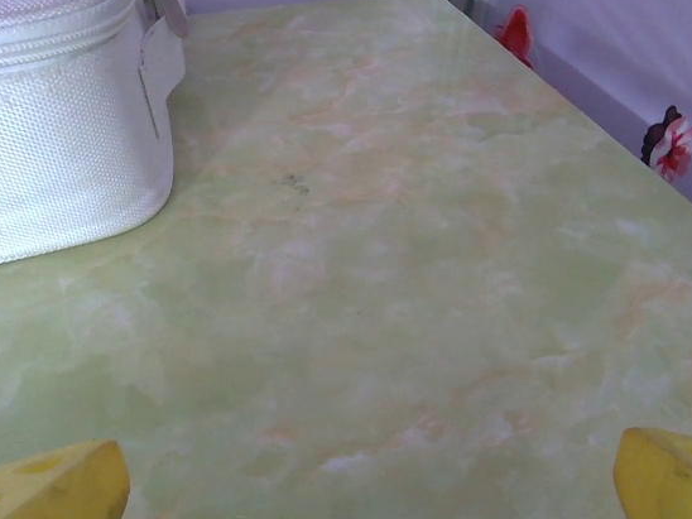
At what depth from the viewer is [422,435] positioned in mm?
161

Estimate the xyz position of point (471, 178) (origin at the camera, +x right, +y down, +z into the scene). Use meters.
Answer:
(0.065, -0.042, 0.253)

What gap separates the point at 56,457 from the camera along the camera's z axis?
0.085m

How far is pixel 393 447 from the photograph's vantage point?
15.9cm

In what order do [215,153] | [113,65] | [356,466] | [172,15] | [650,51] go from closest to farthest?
[356,466] → [113,65] → [172,15] → [215,153] → [650,51]

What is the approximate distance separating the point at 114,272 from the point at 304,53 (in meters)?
0.210

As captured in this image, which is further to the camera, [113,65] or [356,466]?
[113,65]

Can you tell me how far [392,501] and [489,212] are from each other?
0.142 meters

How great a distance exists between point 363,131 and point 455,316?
0.131 meters

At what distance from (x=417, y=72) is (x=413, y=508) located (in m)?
0.271

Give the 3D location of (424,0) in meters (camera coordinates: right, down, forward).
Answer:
(0.066, -0.217, 0.412)

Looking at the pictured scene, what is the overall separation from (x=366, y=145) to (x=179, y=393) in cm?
16.2

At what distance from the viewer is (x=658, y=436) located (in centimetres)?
8.1

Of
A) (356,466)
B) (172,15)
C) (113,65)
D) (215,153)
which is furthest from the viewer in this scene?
(215,153)

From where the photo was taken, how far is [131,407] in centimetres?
16.7

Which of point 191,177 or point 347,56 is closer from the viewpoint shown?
point 191,177

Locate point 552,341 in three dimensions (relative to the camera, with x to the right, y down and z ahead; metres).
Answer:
(0.080, 0.032, 0.186)

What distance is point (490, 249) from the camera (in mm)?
219

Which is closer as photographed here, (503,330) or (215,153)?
(503,330)

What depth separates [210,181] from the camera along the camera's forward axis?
0.247 meters

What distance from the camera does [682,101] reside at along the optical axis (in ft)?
0.944

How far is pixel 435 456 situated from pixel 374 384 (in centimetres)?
3.2

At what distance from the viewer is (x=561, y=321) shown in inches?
7.59
